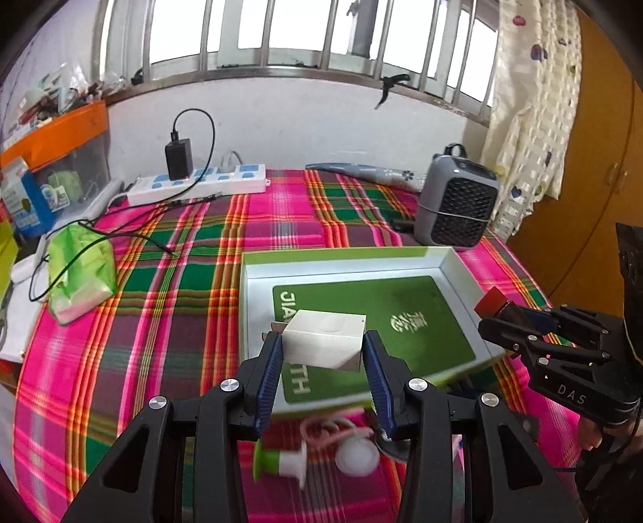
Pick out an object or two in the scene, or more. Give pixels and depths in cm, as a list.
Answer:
- white power strip [197,186]: 34.6 cm
- plaid tablecloth [161,322]: 19.4 cm
- white round cap [358,457]: 12.4 cm
- white plug adapter [326,340]: 11.3 cm
- green box [346,256]: 24.7 cm
- pink clip [330,429]: 14.2 cm

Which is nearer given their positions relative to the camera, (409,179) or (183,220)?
(183,220)

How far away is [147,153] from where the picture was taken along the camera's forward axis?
0.432m

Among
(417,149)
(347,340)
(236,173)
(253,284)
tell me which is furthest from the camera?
(417,149)

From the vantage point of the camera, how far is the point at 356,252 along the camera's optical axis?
246 millimetres

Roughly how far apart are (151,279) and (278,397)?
0.186 m

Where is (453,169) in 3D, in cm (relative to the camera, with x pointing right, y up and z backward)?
(15.7, 12.3, -24.3)

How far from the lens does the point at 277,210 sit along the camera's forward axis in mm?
350

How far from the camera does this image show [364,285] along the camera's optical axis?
0.255 m

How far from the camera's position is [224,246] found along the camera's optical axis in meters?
0.275

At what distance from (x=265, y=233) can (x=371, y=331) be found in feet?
0.717

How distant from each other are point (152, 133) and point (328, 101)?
0.420 metres

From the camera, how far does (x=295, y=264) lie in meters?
0.241

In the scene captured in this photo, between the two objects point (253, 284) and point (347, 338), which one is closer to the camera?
point (347, 338)

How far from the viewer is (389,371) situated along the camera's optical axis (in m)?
0.085

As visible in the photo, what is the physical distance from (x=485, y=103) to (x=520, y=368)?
826mm

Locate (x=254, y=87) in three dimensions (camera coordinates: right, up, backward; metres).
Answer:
(-0.144, 0.409, -0.417)

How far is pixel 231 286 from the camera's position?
234 millimetres
